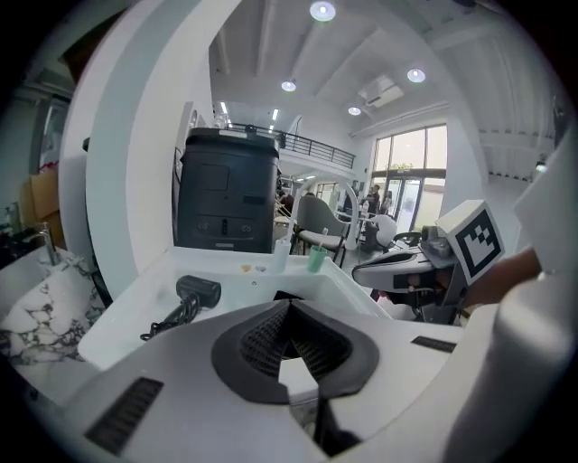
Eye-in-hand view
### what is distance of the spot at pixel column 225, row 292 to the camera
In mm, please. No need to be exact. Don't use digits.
Four hundred seventeen millimetres.

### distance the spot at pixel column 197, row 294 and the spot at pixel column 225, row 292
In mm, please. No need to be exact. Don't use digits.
One hundred thirty-three millimetres.

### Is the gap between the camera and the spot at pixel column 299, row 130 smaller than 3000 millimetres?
Nope.

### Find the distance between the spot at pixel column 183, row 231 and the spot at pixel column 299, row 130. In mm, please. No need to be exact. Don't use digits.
Six thousand six hundred forty-six millimetres.

